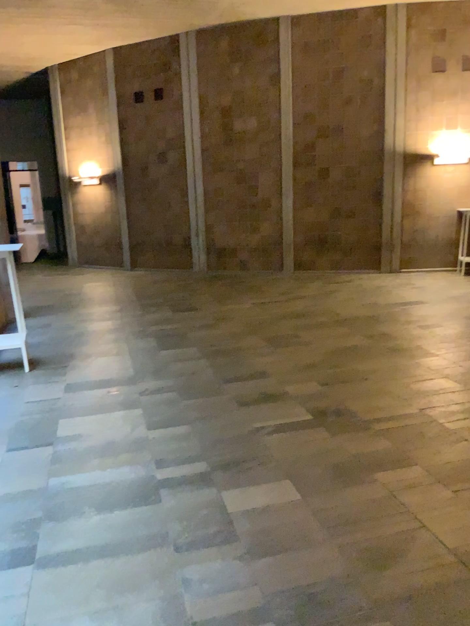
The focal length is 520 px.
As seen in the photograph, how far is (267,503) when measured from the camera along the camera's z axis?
103 inches

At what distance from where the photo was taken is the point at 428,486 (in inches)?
107

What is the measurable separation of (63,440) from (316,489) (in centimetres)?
169

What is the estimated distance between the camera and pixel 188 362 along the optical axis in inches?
190

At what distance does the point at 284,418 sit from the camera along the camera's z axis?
142 inches

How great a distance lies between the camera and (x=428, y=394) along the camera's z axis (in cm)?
391

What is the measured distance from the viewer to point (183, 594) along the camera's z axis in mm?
2053

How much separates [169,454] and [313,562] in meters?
1.22

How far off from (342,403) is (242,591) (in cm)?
197

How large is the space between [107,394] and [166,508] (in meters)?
1.72

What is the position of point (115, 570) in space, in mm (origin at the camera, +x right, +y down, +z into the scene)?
(-503, 1116, 2201)

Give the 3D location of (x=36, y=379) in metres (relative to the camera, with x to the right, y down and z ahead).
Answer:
(-1.72, 0.64, 4.55)

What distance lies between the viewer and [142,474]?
9.68ft

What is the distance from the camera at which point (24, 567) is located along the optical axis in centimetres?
224

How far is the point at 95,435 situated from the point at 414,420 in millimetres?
2131

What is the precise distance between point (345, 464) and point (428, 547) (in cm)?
76

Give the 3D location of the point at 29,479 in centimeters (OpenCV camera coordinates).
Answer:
(-116, 98, 295)

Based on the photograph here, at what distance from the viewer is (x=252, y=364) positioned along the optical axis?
186 inches
